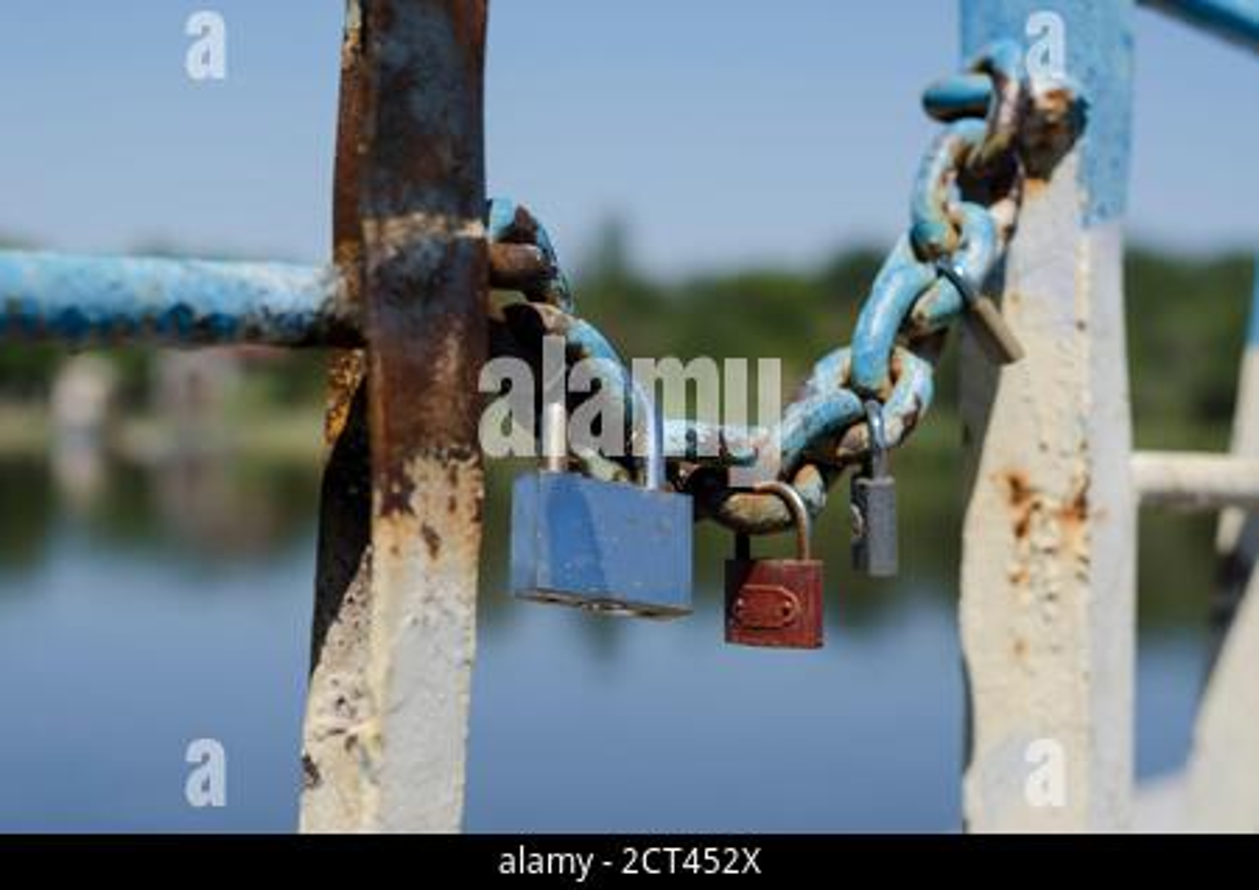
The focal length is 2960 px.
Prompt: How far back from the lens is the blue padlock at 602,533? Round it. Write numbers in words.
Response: One hundred ten centimetres

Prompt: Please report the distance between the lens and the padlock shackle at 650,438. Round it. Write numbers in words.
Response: One hundred fourteen centimetres

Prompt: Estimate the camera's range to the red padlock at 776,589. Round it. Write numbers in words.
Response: One hundred twenty-three centimetres

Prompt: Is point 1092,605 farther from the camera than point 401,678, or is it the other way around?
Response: Point 1092,605

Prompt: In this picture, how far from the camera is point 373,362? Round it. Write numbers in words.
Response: One hundred five centimetres

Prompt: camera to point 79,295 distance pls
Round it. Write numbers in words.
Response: Ninety-eight centimetres

